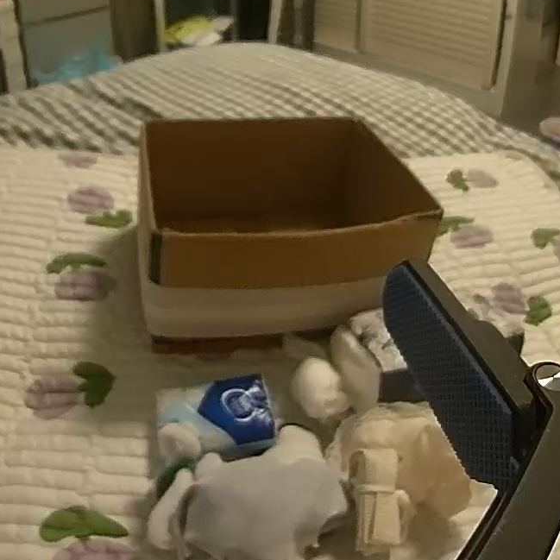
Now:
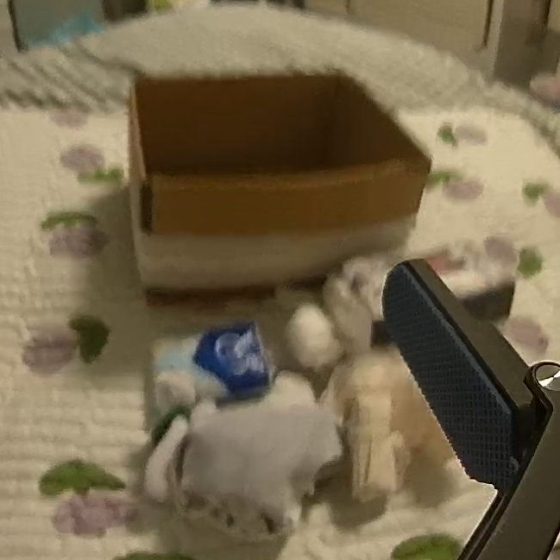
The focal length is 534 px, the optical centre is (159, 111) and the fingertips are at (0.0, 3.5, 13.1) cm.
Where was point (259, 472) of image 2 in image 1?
[263, 526]
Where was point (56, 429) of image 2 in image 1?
[58, 475]
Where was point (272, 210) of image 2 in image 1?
[282, 263]
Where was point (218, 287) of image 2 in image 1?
[225, 337]
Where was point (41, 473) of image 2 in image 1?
[42, 518]
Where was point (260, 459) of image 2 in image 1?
[264, 513]
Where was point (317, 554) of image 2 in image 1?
out of view
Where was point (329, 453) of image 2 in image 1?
[334, 508]
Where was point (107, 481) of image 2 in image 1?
[109, 528]
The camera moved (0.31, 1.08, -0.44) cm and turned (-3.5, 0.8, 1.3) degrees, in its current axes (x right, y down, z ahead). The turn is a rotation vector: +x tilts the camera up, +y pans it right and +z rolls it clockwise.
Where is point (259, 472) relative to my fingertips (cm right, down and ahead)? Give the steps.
In image 1: (263, 526)
Lens distortion: too large to triangulate
Depth ≈ 20.5 cm
Right of the camera ≈ 4.7 cm
Down from the camera ≈ 16.9 cm
From the fingertips = (right, down, depth) − fingertips = (4.7, 16.9, 20.5) − (0.0, 3.5, 13.1) = (4.7, 13.4, 7.4) cm
Between the fingers? no
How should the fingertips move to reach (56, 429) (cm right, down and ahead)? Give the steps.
In image 1: (58, 475)
Lens distortion: too large to triangulate
Depth ≈ 29.8 cm
Right of the camera ≈ -6.7 cm
Down from the camera ≈ 20.7 cm
From the fingertips = (right, down, depth) − fingertips = (-6.7, 20.7, 29.8) − (0.0, 3.5, 13.1) = (-6.7, 17.2, 16.7) cm
Between the fingers? no
